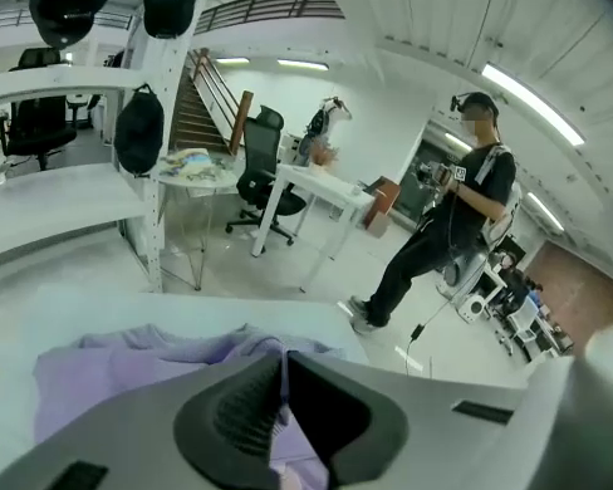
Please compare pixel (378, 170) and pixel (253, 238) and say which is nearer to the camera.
pixel (253, 238)
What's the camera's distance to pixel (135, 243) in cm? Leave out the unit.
91
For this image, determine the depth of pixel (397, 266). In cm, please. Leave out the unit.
120
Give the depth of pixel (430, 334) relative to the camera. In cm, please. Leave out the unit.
167
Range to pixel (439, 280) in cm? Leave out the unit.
308
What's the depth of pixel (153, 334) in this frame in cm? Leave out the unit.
20
